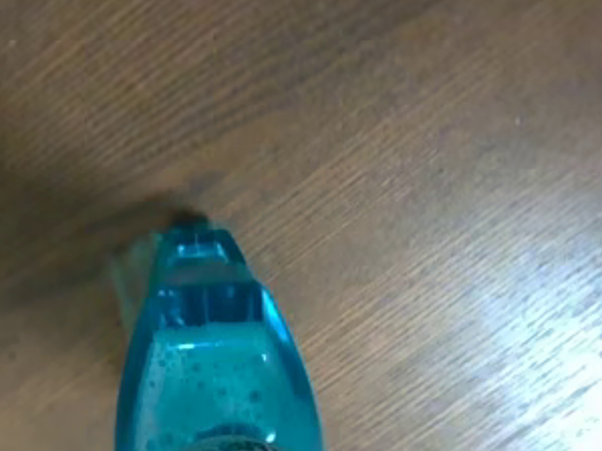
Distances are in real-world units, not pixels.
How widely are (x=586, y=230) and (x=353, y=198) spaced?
0.089 meters

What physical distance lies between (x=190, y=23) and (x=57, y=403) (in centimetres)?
14.8

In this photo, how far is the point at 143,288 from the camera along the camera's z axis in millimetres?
236

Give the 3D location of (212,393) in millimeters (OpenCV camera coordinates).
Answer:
(-15, 28, 107)

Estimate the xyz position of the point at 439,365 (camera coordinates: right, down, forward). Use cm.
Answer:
(5.2, 5.4, 25.7)

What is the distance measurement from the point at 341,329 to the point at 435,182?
6.4cm

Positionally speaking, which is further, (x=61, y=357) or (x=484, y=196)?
(x=484, y=196)

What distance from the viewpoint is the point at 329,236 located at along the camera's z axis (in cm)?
24.5

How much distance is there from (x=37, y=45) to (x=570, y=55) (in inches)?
7.47

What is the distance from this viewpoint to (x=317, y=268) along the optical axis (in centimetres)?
24.6

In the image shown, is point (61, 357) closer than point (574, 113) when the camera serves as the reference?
Yes

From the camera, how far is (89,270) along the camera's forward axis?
0.232 m

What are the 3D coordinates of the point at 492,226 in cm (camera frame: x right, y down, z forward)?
(6.9, 0.1, 25.5)

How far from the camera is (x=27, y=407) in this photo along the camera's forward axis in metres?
0.232

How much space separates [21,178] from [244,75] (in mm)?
88

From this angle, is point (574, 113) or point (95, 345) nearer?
point (95, 345)

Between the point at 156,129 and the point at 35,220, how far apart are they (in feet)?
0.180

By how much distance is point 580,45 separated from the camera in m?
0.254

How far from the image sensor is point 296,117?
0.239 meters

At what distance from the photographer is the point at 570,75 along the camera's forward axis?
254 mm

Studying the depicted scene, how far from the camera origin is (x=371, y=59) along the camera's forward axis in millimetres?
242
